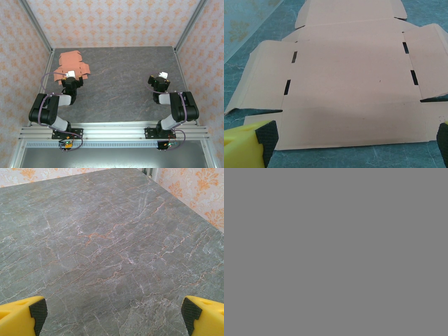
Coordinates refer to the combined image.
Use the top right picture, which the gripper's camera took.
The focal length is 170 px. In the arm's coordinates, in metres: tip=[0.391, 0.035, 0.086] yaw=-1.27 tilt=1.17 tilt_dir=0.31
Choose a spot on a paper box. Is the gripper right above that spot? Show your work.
Paper box: pixel (350, 75)
Going straight down, the gripper lands at: (363, 160)
Error right in the image ≈ -0.012 m
Error up in the image ≈ 0.085 m
Image right, in the arm's axes = (cos(yaw), sin(yaw)) = (cos(-1.27), sin(-1.27)) = (0.296, -0.955)
Image up, in the arm's axes = (-sin(yaw), cos(yaw)) = (0.955, 0.296)
Move = error right · image right + error up · image up = -0.012 · (0.296, -0.955) + 0.085 · (0.955, 0.296) = (0.078, 0.037) m
Goal = tip + move = (0.391, 0.035) + (0.078, 0.037) = (0.469, 0.072) m
Length of the move = √(0.078² + 0.037²) = 0.086 m
Lined up (within 0.02 m)? 0.086 ≥ 0.02, so no
